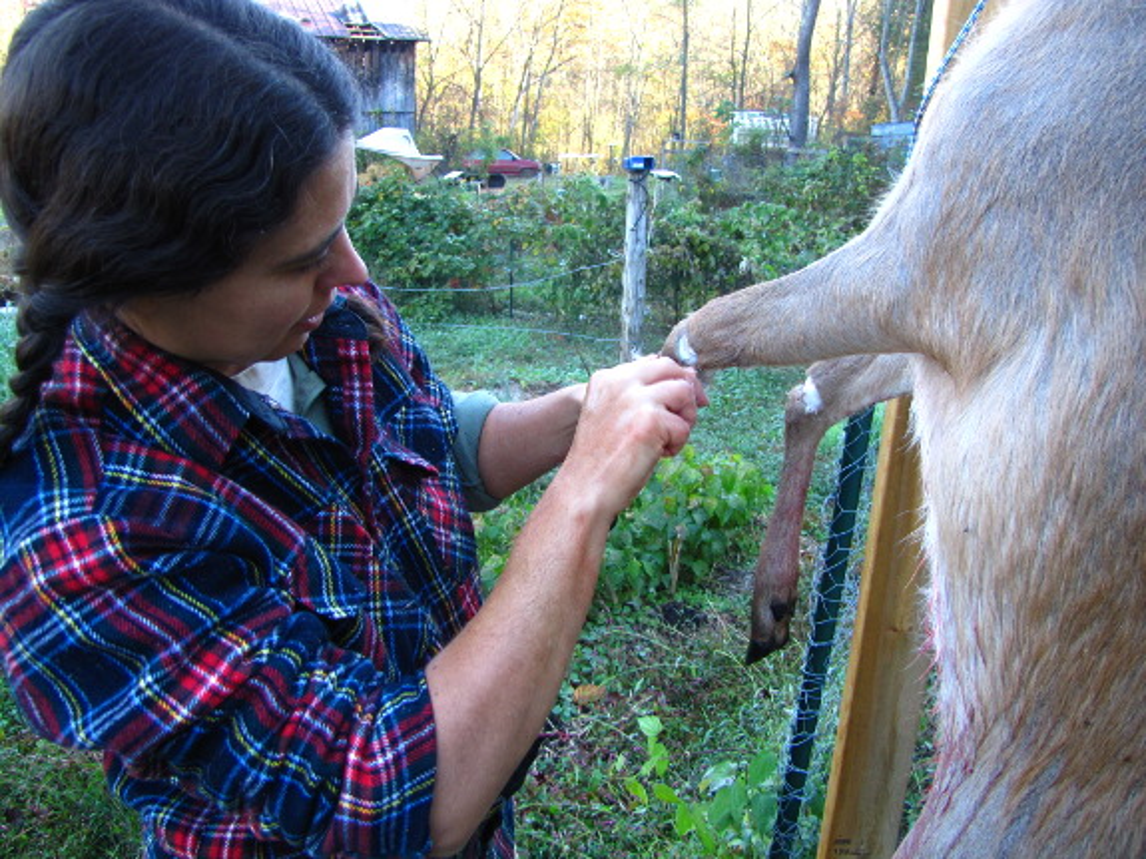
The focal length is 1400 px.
The camera sees the leafy bush at pixel (660,527) at a depth of three hundred three centimetres.
